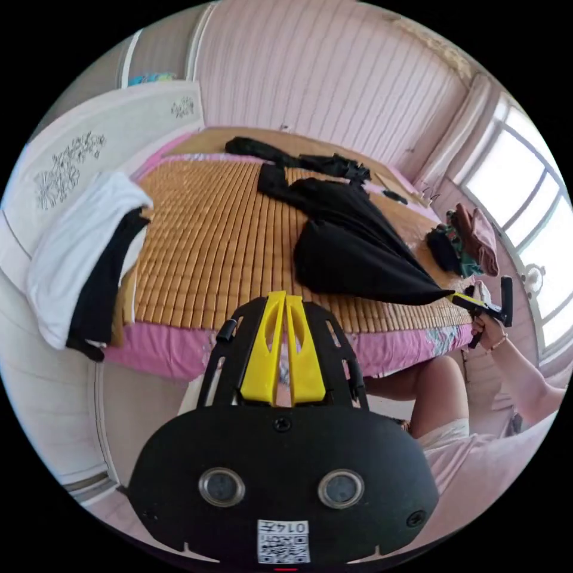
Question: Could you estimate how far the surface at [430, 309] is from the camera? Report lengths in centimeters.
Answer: 55.7 cm

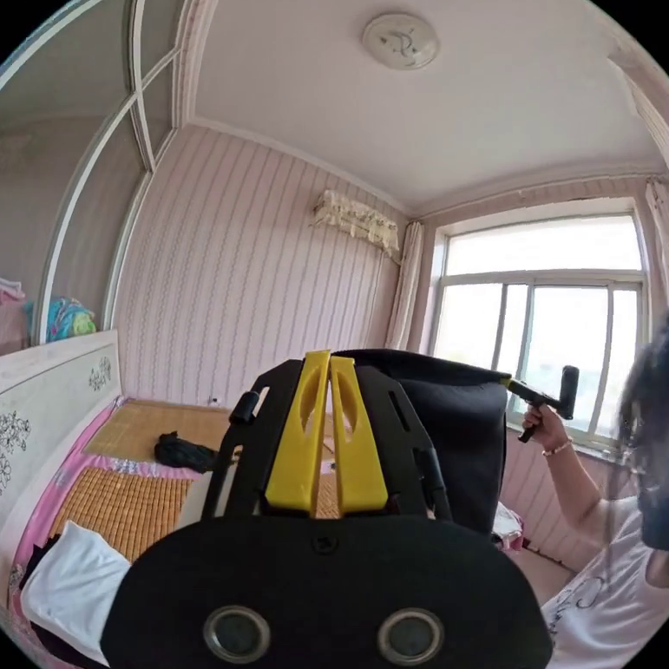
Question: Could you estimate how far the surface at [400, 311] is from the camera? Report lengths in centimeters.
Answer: 308.0 cm

